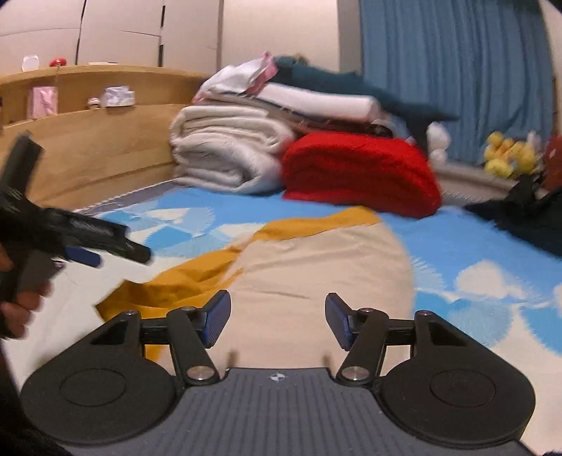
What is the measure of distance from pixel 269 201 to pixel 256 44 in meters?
1.172

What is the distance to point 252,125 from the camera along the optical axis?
0.991m

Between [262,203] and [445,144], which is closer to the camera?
[262,203]

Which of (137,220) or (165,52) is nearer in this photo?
(137,220)

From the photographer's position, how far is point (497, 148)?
1041 millimetres

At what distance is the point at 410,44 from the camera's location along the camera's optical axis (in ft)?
4.591

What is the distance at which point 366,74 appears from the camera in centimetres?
166.1

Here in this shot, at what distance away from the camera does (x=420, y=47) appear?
1378mm

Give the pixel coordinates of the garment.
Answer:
[316, 267]

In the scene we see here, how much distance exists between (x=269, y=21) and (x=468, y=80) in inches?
57.83

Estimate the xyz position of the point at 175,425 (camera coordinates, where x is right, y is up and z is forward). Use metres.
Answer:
(-0.020, -0.036, 0.038)

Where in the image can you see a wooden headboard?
[98, 147]

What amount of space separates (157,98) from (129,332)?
4.422 ft

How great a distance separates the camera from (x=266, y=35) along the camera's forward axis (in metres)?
1.279

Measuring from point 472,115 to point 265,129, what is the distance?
1594 mm

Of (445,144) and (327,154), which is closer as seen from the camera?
(327,154)

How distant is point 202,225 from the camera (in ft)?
2.305

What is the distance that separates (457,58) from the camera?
1269mm

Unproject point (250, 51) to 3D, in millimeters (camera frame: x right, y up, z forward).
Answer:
(-187, 1190, 1369)

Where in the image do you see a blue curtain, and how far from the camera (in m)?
(450,70), 1.345 m
